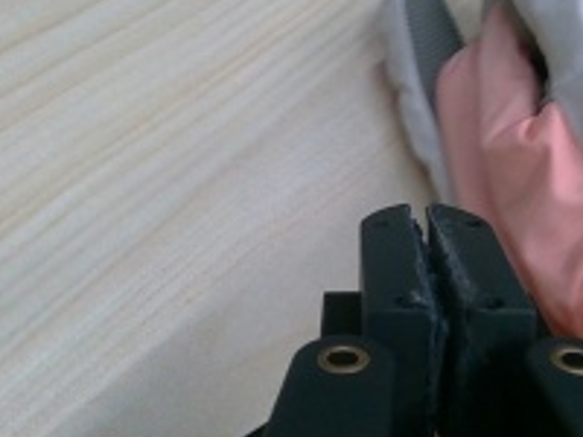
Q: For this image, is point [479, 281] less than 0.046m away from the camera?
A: No.
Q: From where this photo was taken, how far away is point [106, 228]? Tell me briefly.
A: The z-distance from the camera to point [106, 228] is 0.182m.
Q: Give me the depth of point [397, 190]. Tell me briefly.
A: Relative to the camera, point [397, 190] sits at a depth of 0.193m.
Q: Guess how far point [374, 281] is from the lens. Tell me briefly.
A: From the lens, point [374, 281] is about 0.086m away.
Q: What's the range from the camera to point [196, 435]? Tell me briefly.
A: Point [196, 435] sits 0.157m from the camera.
